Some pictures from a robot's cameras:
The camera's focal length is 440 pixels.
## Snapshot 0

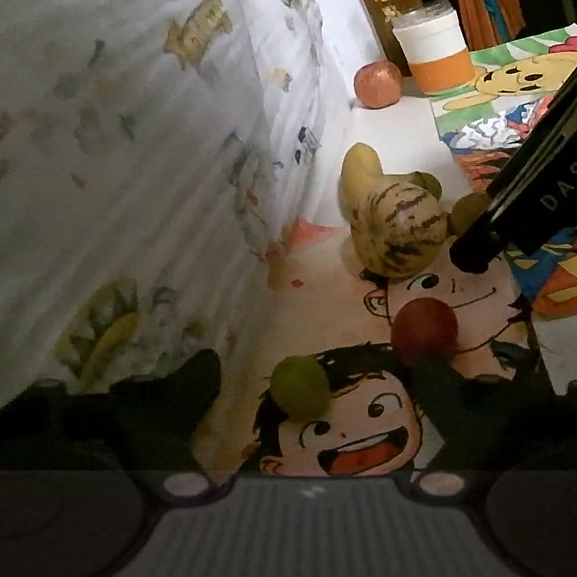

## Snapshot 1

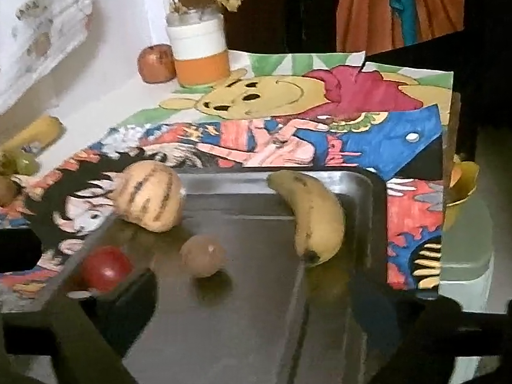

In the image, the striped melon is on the left.
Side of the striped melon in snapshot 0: right.
